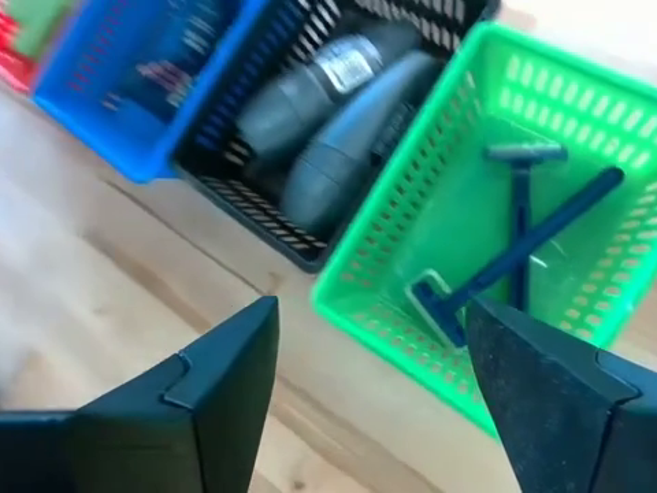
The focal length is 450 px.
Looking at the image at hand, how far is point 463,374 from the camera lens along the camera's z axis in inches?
8.27

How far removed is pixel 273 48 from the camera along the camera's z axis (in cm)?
25.6

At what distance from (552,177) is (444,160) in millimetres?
56

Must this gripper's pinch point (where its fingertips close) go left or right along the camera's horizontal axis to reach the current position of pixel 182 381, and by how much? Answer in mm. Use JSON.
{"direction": "left", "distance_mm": 35}

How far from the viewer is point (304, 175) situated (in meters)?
0.23

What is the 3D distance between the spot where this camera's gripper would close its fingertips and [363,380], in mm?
154

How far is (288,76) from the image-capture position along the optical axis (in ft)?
0.80

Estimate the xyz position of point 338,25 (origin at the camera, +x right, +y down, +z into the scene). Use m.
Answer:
(0.007, -0.138, 0.278)

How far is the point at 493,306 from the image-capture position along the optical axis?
0.314 ft

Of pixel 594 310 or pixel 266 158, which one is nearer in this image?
pixel 594 310

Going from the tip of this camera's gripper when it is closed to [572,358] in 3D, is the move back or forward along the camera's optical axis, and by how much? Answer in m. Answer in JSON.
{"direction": "back", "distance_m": 0.038}

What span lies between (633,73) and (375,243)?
16.1cm

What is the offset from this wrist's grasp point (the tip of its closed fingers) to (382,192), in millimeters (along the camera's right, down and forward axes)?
(11, -43, 93)

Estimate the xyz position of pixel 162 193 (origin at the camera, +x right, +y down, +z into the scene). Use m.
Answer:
(-0.115, -0.037, 0.312)

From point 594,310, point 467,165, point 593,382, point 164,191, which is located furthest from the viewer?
point 164,191

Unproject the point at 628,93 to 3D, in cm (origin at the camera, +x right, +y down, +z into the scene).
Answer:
(12.3, -6.2, 17.7)

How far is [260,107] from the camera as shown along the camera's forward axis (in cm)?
24.4

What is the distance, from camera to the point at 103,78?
0.30 metres

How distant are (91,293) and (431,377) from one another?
253 millimetres

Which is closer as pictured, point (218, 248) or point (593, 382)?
point (593, 382)

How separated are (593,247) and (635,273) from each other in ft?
0.16

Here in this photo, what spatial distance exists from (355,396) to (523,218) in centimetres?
13.3

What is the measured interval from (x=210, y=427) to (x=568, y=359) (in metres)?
0.06

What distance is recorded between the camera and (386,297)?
252 mm

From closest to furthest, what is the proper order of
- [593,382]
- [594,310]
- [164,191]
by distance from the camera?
[593,382] → [594,310] → [164,191]

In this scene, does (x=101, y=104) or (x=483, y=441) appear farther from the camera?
(x=101, y=104)

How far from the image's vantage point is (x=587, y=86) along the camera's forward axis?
18.7 centimetres
